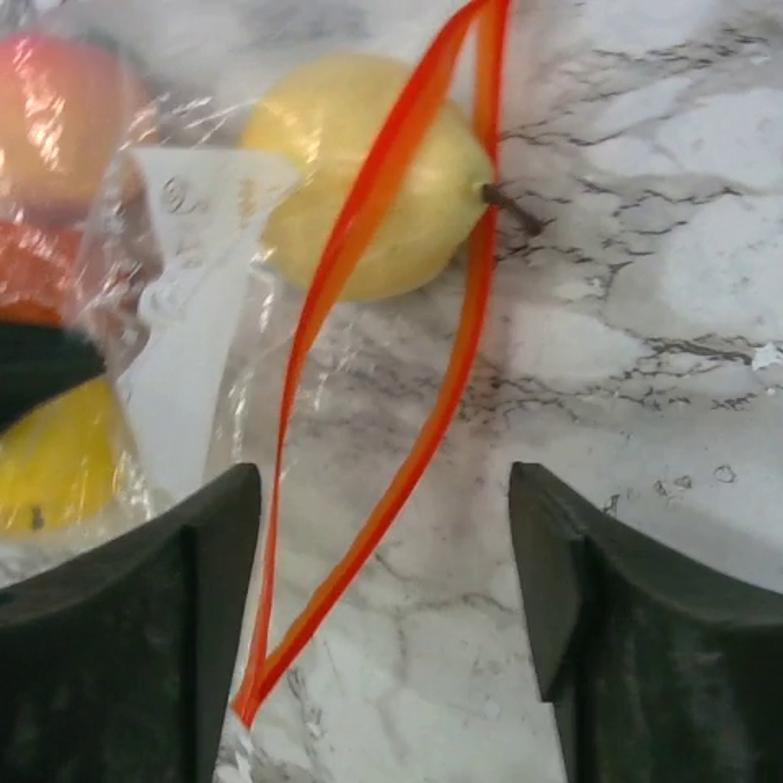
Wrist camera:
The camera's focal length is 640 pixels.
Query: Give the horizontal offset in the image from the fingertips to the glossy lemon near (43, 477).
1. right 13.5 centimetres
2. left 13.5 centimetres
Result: 2
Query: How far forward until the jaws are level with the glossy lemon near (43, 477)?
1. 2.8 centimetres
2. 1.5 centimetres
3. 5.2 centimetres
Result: 3
